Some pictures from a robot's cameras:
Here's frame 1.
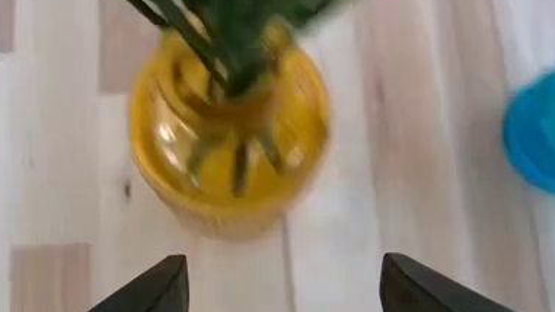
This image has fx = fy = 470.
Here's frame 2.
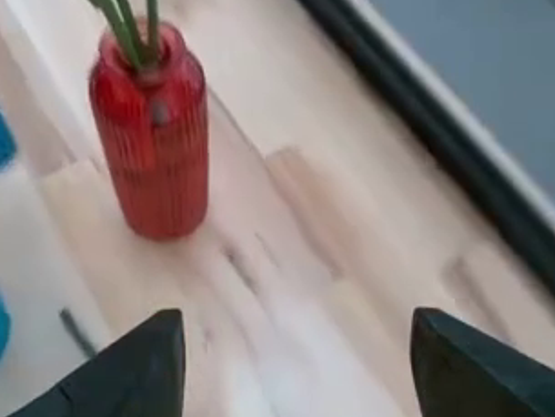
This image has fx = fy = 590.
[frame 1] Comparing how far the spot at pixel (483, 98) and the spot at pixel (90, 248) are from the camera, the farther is the spot at pixel (483, 98).
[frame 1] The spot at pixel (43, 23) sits 24 centimetres from the camera.
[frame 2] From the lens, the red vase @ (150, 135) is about 25 centimetres away.
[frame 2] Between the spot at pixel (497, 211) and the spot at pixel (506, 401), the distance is 31 centimetres.
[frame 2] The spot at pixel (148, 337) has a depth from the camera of 9 centimetres.
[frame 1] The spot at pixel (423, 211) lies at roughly 23 centimetres from the camera.
